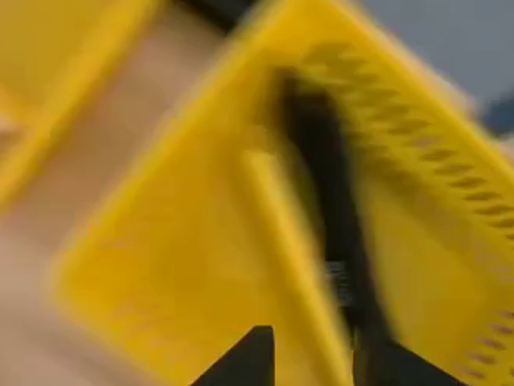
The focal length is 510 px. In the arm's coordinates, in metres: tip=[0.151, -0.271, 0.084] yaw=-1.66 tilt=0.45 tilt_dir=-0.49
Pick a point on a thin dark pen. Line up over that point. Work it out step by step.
Thin dark pen: at (333, 178)
Going straight down, the gripper lands at: (259, 320)
Offset right in the picture ≈ 0.023 m
Offset up in the picture ≈ 0.051 m
Picture right, in the arm's axes = (cos(yaw), sin(yaw)) = (cos(-1.66), sin(-1.66)) = (-0.089, -0.996)
Picture up, in the arm's axes = (-sin(yaw), cos(yaw)) = (0.996, -0.089)
Move = offset right × picture right + offset up × picture up = 0.023 × (-0.089, -0.996) + 0.051 × (0.996, -0.089) = (0.049, -0.027) m
New position = tip + move = (0.151, -0.271) + (0.049, -0.027) = (0.200, -0.298) m
Distance to move = √(0.049² + (-0.027)²) = 0.056 m
Lined up before the move (within 0.02 m)? 0.056 ≥ 0.02, so no
